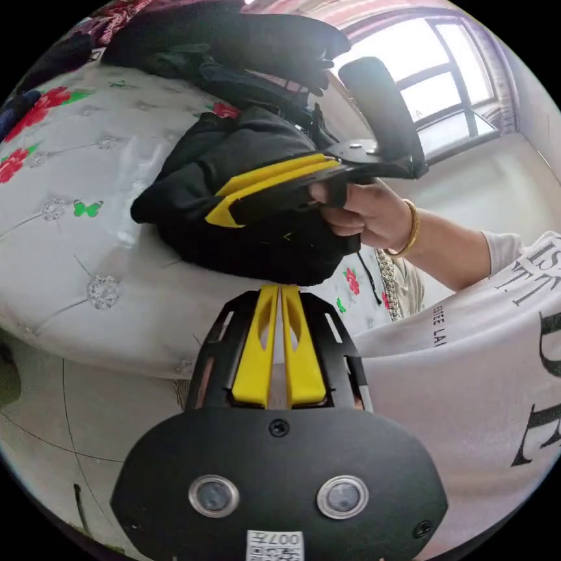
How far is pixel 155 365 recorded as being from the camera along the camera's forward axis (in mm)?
168

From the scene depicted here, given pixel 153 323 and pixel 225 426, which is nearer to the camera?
pixel 225 426

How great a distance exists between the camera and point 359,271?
65.8cm

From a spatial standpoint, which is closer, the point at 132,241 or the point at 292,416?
the point at 292,416

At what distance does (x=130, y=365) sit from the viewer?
0.502 ft

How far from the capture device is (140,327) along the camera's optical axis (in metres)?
0.163

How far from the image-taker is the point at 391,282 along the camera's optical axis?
0.908 meters

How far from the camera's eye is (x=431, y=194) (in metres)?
1.812

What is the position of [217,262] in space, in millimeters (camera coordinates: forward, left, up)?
(238, 85, 25)

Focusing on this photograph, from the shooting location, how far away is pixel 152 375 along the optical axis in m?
0.169

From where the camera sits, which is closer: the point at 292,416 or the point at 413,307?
the point at 292,416

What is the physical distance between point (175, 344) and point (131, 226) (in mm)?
162

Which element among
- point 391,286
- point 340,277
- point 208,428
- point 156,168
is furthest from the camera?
point 391,286

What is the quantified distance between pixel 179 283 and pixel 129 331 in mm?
86

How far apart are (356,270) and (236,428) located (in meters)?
0.672

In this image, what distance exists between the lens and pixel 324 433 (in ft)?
0.140

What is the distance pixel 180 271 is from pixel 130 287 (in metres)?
0.067

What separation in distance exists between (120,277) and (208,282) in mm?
115

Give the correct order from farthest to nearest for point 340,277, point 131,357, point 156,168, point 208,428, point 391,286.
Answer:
point 391,286 > point 340,277 > point 156,168 > point 131,357 > point 208,428

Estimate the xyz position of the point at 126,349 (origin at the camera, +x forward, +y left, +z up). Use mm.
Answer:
(150, 171, -75)

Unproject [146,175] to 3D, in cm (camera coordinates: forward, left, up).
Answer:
(21.8, 21.4, 16.9)

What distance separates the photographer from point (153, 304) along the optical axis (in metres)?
0.181

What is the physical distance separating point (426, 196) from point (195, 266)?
291.5cm
